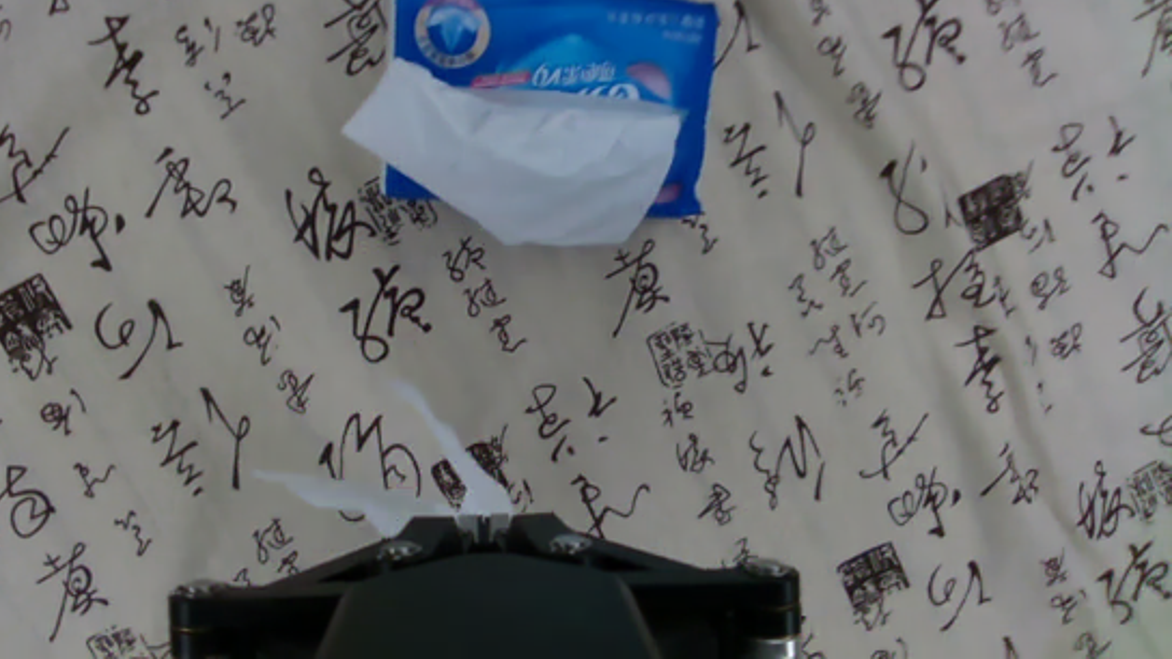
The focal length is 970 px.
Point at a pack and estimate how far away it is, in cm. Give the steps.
Pixel: (513, 35)
Opposite edges: (434, 76), (710, 102)
Size in pixels = √((710 - 434)² + (102 - 76)²) = 277 px
Physical size ≈ 11.6 cm
Distance from the camera = focal length × physical size / size in pixels = 970 × 11.6 / 277 = 40.6 cm
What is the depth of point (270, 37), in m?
0.429
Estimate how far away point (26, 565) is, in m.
0.447
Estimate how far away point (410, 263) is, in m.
0.449
